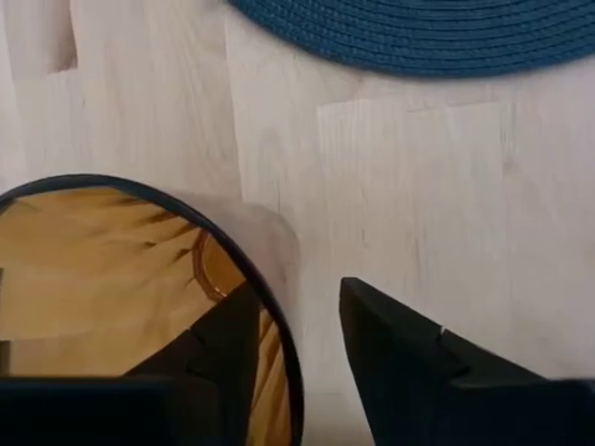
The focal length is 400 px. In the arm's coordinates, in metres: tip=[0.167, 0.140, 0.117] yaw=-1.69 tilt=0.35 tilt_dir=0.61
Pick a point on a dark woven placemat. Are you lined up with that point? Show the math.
Dark woven placemat: pixel (413, 37)
Spot straight below the gripper: (330, 238)
Error right in the picture: about 0.040 m
Error up in the picture: about 0.104 m
Picture right, in the arm's axes = (cos(yaw), sin(yaw)) = (cos(-1.69), sin(-1.69)) = (-0.119, -0.993)
Picture up, in the arm's axes = (-sin(yaw), cos(yaw)) = (0.993, -0.119)
Move = error right * picture right + error up * picture up = 0.040 * (-0.119, -0.993) + 0.104 * (0.993, -0.119) = (0.099, -0.052) m
Goal = tip + move = (0.167, 0.140) + (0.099, -0.052) = (0.266, 0.088) m
Distance to move = sqrt(0.099^2 + (-0.052)^2) = 0.112 m
Lined up (within 0.02 m)? 0.112 >= 0.02, so no
